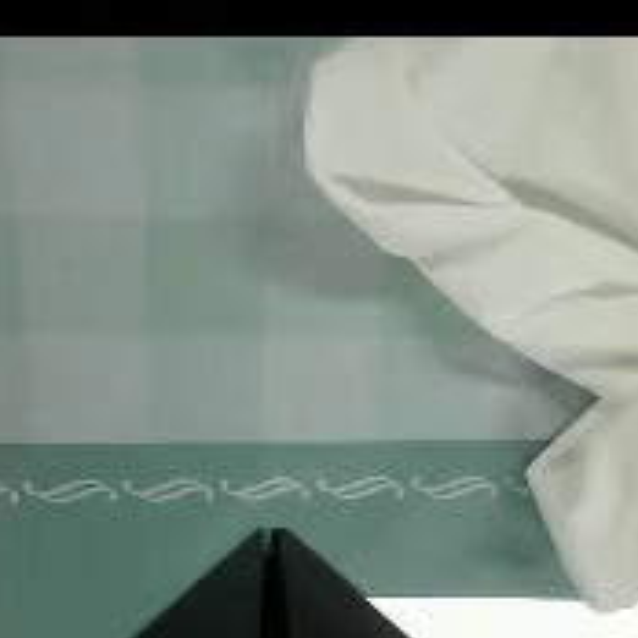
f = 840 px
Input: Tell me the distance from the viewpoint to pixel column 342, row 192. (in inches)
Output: 11.5 in
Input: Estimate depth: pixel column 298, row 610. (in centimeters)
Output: 14.5 cm
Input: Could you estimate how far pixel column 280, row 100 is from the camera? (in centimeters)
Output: 28.1 cm
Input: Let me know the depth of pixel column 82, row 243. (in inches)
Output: 11.2 in
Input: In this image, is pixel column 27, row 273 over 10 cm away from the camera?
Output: yes
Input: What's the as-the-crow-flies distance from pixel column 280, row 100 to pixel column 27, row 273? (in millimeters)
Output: 103 mm
